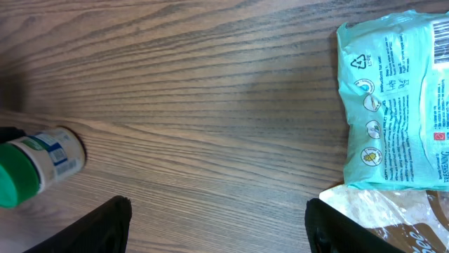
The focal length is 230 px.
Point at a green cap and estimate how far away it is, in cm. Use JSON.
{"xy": [19, 179], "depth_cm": 22.1}
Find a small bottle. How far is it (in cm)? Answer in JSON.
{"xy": [43, 157], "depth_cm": 24.5}
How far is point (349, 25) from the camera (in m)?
0.17
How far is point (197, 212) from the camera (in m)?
0.27
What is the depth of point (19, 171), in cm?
22.1
